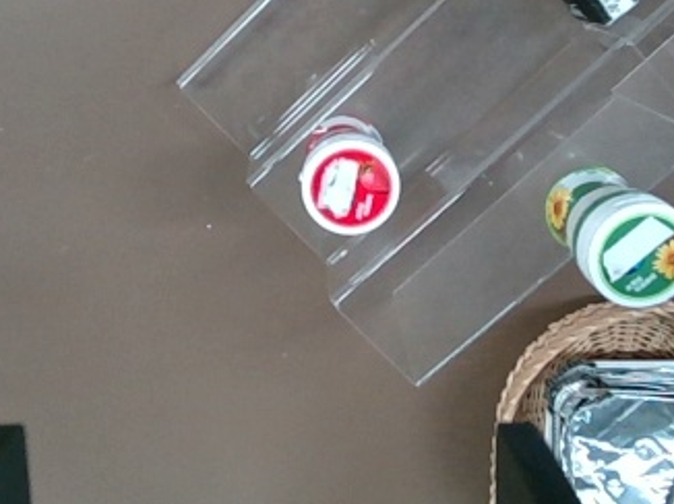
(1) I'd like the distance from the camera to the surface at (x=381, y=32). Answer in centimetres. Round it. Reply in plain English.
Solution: Maybe 57 cm.
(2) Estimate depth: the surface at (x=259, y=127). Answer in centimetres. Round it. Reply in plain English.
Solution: Roughly 59 cm from the viewpoint.
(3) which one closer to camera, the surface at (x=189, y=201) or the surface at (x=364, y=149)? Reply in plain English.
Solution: The surface at (x=364, y=149), it seems.
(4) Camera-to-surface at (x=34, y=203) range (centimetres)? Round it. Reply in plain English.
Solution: Estimated at 61 cm.
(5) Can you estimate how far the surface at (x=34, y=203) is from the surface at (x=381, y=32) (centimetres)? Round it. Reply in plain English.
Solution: Close to 29 cm.
